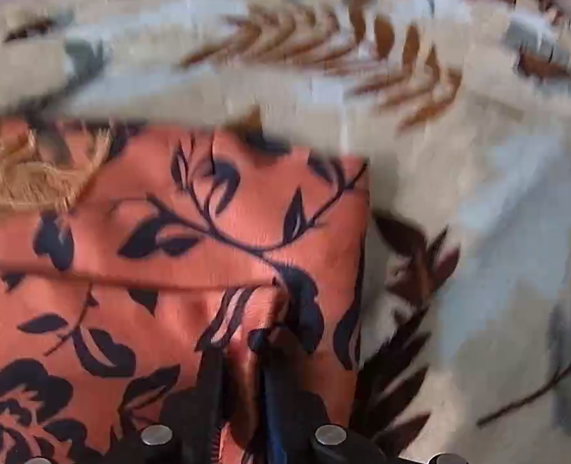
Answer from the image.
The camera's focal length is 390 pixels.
Question: Need depth of the surface at (x=485, y=208) from the camera.
Answer: 15.3 cm

Question: Looking from the camera, how much further away is the surface at (x=179, y=43) than the surface at (x=290, y=324)?
Answer: 10.8 cm

Question: Looking from the camera, how much further away is the surface at (x=2, y=66) than the surface at (x=101, y=301)?
Answer: 9.5 cm

Question: Report the depth value at the surface at (x=312, y=123).
Answer: 18.2 cm

Question: Could you tell me how far apart the surface at (x=101, y=301) and the surface at (x=2, y=66) really are?
Answer: 22.3 cm

